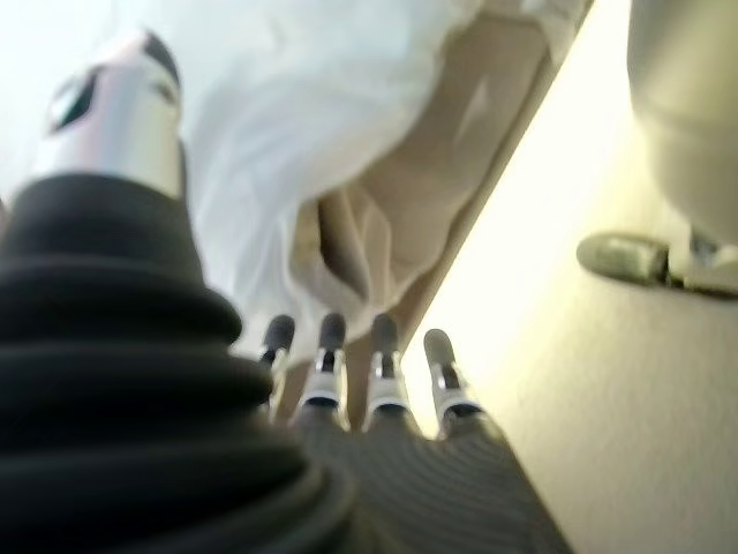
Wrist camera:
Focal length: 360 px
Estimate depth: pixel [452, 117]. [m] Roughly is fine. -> 0.41 metres
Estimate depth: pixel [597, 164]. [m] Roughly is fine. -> 0.56 metres
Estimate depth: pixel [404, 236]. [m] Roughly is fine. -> 0.46 metres
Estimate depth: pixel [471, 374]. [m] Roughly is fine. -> 0.62 metres
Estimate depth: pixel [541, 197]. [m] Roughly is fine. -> 0.59 metres
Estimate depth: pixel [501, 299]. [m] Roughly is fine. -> 0.61 metres
